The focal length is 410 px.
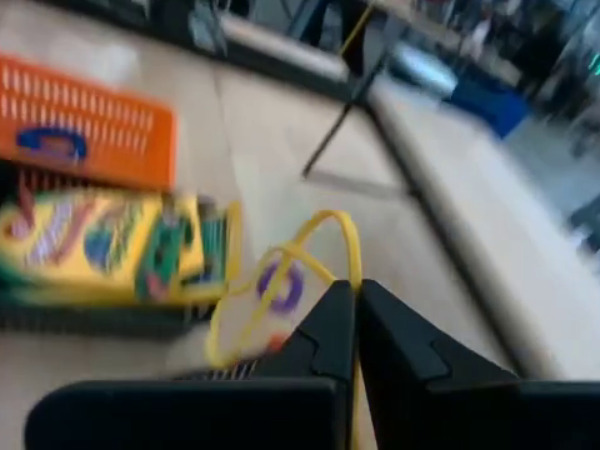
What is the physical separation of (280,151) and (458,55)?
2.67 metres

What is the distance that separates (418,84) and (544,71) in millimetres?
2285

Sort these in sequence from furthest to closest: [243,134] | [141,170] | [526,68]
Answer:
1. [526,68]
2. [243,134]
3. [141,170]

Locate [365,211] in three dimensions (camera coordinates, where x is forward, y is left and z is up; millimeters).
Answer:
(542, -89, 18)

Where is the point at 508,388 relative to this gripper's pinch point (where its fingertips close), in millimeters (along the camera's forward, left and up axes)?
(-72, -5, 4)

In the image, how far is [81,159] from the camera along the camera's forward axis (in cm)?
36.2

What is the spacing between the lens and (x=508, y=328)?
0.880 ft

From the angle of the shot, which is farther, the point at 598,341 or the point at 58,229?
the point at 598,341

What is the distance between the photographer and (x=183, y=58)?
22.49 inches

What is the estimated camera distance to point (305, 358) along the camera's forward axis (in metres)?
0.06

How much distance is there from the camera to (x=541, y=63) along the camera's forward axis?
3.64 m

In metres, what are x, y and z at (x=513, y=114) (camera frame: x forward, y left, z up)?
(3.082, -1.665, 0.864)

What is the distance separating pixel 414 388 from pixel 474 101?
10.889 ft

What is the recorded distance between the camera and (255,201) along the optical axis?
44.6cm

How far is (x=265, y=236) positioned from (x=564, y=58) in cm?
437.4

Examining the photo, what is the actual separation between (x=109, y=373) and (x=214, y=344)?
0.248 feet

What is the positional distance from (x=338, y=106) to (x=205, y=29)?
260 mm

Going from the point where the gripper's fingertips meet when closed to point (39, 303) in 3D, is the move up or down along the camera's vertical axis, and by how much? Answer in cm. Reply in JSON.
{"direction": "down", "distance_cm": 2.4}

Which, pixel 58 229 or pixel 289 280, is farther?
pixel 289 280

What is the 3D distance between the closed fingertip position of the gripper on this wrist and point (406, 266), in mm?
417

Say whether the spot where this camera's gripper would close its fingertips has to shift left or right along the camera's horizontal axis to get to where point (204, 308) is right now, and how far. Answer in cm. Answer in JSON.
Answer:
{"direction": "left", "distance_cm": 7.8}

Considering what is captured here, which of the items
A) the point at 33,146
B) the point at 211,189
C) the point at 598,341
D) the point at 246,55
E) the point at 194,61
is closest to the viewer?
the point at 598,341

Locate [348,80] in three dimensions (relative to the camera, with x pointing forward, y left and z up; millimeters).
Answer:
(796, -96, 286)

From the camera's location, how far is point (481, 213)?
35.4 centimetres

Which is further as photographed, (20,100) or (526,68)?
(526,68)

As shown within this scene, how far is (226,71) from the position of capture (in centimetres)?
60.8

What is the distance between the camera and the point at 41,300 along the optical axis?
9.49 inches
